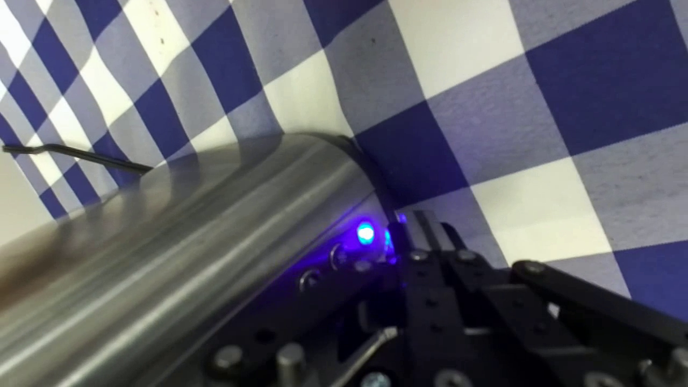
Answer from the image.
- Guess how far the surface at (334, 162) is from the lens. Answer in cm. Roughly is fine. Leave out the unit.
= 18
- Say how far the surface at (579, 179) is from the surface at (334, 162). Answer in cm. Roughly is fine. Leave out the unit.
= 10
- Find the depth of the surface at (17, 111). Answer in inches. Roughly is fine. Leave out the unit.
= 15
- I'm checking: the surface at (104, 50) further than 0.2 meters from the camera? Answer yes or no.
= Yes.
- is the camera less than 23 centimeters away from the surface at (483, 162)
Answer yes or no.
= Yes.
